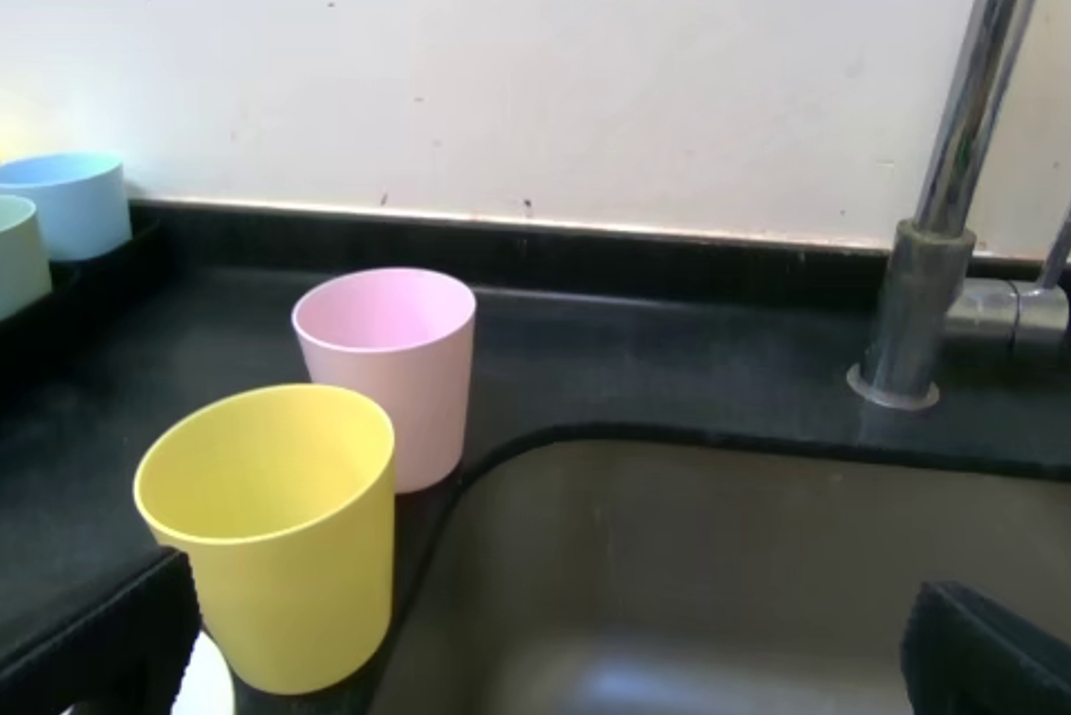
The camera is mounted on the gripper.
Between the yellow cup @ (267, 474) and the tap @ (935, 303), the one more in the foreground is the yellow cup.
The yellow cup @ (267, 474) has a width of 7 centimeters.
